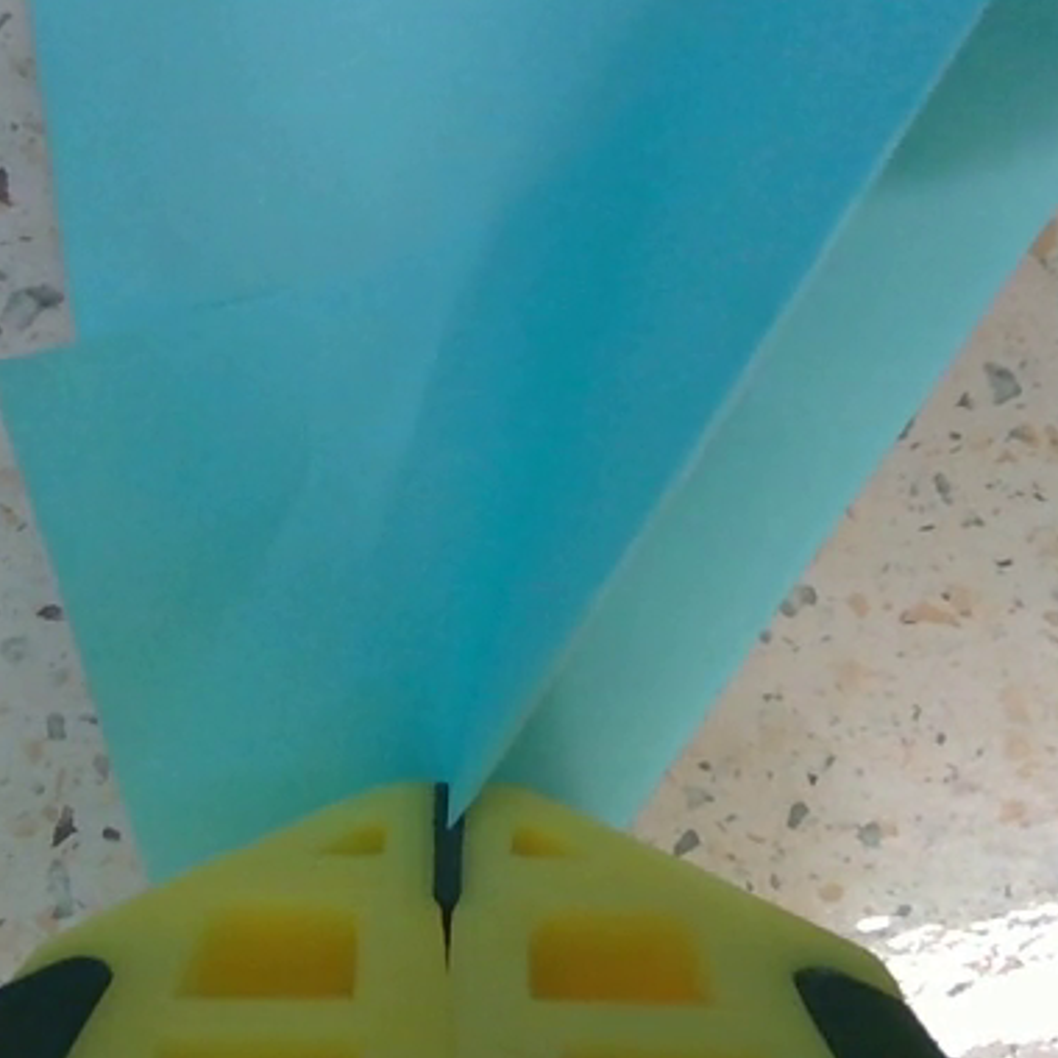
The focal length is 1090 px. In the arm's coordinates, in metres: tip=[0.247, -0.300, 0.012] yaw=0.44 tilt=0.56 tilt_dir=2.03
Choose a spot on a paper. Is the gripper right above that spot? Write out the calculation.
Paper: at (477, 101)
Going straight down, the gripper lands at: (452, 835)
Gap right in the image: about 0.002 m
Gap up in the image: about 0.066 m
Image right, in the arm's axes = (cos(yaw), sin(yaw)) = (cos(0.44), sin(0.44)) = (0.905, 0.426)
Image up, in the arm's axes = (-sin(yaw), cos(yaw)) = (-0.426, 0.905)
Move = gap right * image right + gap up * image up = 0.002 * (0.905, 0.426) + 0.066 * (-0.426, 0.905) = (-0.026, 0.061) m
Target = tip + move = (0.247, -0.300) + (-0.026, 0.061) = (0.221, -0.239) m
Distance to move = sqrt((-0.026)^2 + 0.061^2) = 0.066 m
Lined up (within 0.02 m)? 0.066 >= 0.02, so no
